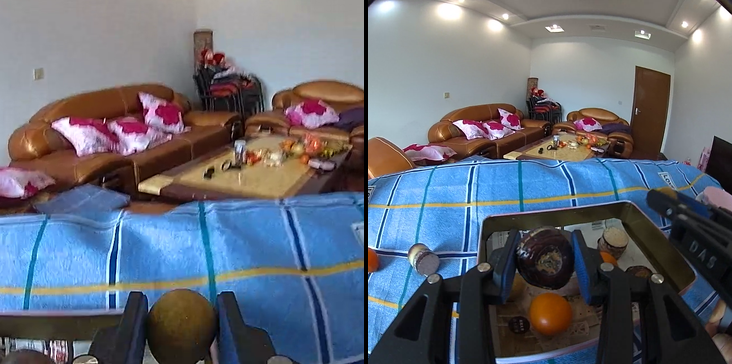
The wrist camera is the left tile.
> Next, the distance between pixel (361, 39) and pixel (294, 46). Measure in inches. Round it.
The distance is about 34 in.
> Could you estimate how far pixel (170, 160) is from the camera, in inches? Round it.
That's 96 in.
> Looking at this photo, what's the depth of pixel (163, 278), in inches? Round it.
Somewhere near 10 in.
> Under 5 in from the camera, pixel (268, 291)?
Nope
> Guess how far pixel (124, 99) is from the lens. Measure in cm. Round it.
That's 294 cm.
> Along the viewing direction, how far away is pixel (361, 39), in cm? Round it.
The depth is 321 cm.
